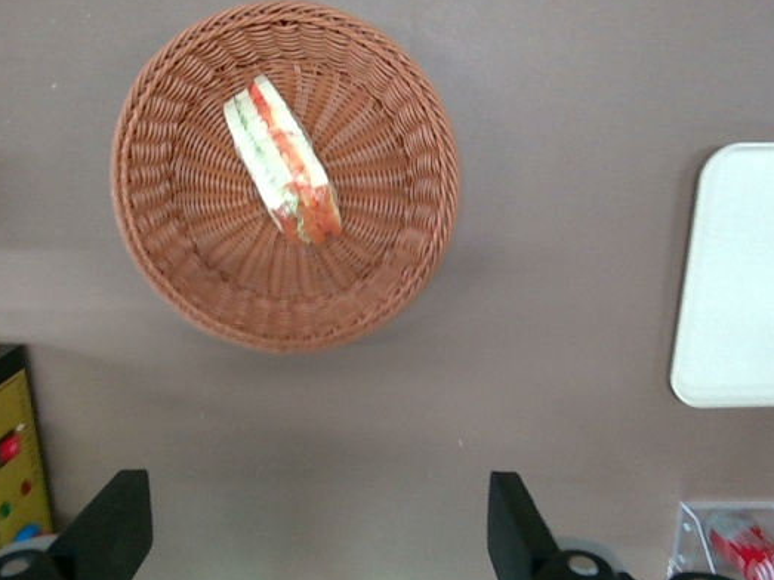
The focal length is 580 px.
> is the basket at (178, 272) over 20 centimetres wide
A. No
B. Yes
B
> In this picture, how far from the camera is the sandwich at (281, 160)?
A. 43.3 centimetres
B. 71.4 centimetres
A
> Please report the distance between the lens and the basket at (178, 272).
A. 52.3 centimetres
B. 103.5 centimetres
A
